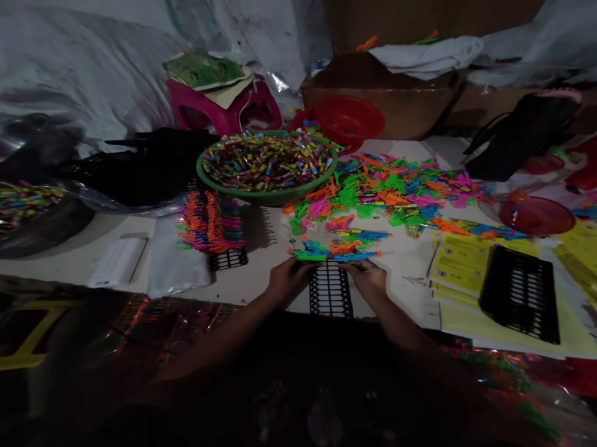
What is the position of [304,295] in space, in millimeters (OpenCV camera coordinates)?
(14, 202, 417)

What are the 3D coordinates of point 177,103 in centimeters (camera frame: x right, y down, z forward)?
(-38.1, -50.5, 64.5)

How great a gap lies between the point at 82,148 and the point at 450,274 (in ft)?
3.583

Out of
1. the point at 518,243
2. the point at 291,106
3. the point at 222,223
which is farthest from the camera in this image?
the point at 291,106

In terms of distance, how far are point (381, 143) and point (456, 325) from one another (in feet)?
2.653

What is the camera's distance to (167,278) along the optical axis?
1.466 feet

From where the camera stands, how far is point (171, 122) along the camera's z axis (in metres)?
0.715

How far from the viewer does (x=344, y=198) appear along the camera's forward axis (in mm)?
534

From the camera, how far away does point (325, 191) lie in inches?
21.90

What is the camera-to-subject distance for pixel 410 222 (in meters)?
0.510

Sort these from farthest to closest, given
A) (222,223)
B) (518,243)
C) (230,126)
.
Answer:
(230,126), (518,243), (222,223)

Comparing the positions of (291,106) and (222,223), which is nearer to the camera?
(222,223)

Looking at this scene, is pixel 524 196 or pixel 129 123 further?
pixel 129 123

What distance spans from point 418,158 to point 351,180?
0.363 metres

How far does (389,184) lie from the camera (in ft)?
1.796

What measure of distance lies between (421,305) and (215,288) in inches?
17.19

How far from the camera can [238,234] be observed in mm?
429

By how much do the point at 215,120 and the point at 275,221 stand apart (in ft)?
1.461

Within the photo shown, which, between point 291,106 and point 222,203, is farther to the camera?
point 291,106

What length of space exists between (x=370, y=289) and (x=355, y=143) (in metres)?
0.625

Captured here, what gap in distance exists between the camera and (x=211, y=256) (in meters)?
0.473

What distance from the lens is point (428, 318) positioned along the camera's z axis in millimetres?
374

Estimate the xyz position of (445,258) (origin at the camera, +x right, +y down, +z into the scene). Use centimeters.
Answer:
(35.0, 10.9, 45.0)
